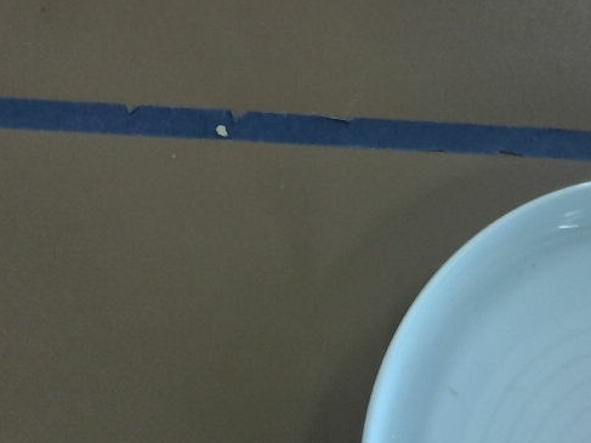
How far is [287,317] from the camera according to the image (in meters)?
0.172

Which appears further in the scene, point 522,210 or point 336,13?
point 336,13

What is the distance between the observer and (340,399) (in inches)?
6.68

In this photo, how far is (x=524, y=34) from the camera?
183 millimetres

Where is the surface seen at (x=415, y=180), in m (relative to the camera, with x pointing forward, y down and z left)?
(0.177, -0.013, -0.038)

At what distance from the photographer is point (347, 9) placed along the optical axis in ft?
0.600

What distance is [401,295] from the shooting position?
17.3cm

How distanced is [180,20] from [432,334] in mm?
125

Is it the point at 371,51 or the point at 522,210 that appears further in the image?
the point at 371,51

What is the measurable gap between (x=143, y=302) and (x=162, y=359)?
1.8 cm

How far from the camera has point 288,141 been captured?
0.178m

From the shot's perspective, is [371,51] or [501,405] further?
[371,51]

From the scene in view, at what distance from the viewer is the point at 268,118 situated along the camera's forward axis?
0.179 meters

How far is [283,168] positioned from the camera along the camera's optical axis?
177mm

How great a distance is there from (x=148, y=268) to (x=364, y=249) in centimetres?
6.6

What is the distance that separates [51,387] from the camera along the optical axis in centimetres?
16.9

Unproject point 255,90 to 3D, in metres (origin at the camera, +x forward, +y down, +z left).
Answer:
(0.180, -0.042, 0.013)

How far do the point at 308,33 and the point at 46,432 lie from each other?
0.145 metres

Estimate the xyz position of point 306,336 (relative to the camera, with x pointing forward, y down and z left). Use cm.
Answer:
(17.1, 3.5, -0.3)

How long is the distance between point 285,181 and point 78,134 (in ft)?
0.214

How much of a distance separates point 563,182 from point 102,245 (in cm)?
14.6
